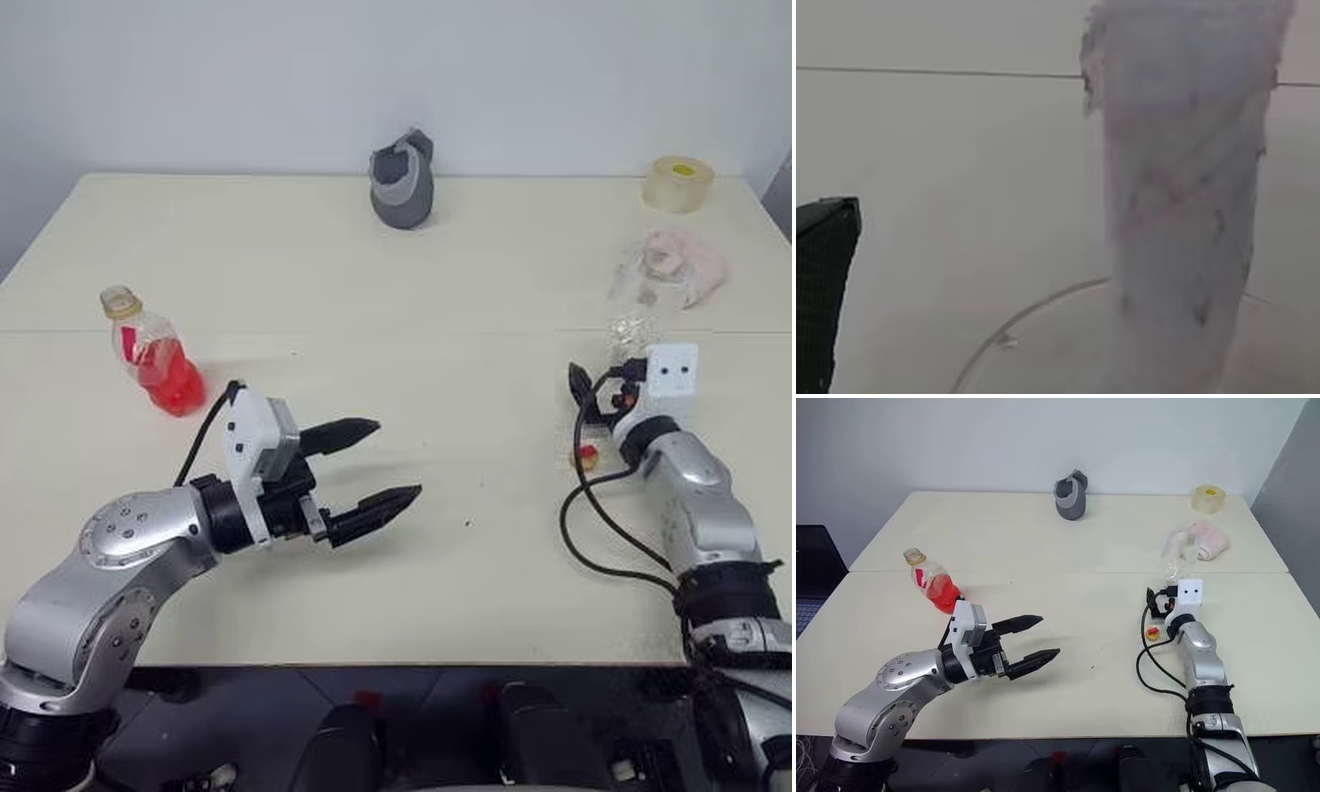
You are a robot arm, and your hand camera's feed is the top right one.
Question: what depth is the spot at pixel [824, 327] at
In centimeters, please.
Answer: About 9.1 cm.

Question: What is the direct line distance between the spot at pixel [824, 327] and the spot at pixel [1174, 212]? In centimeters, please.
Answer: approx 4.2 cm

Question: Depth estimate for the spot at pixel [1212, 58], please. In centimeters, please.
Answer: 7.0 cm from the camera.

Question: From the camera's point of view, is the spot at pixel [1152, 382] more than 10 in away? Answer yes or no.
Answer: no

